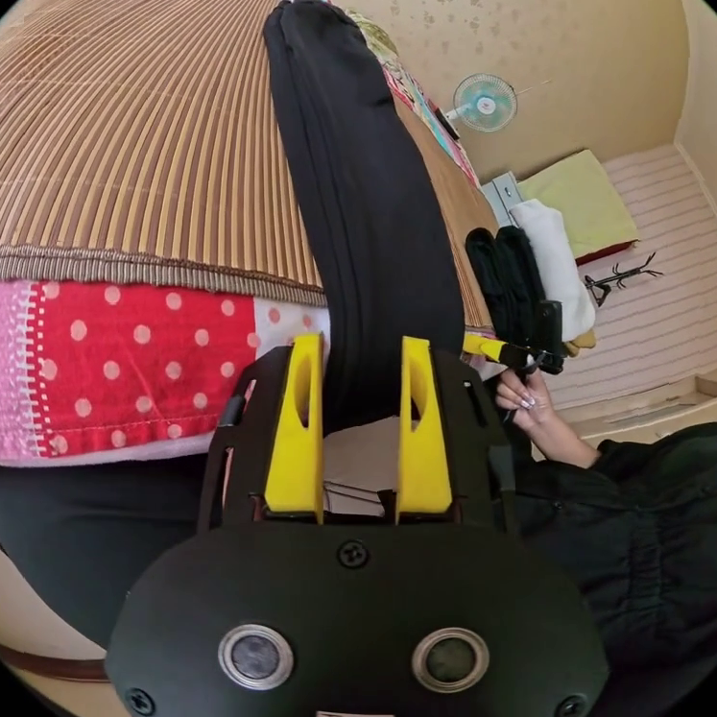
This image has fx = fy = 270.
Work out how much farther the spot at column 565, row 198 lies from the camera than the spot at column 477, row 216 does.
(A) 13 inches
(B) 32 inches
(C) 21 inches
(B)
Work out how much farther the spot at column 537, row 133 lies from the camera than the spot at column 189, row 358 does.
(A) 52 inches
(B) 104 inches
(A)
Work out how much farther the spot at column 590, row 260 lies from the camera than the spot at column 152, row 515 does.
(A) 69 inches
(B) 115 inches
(A)
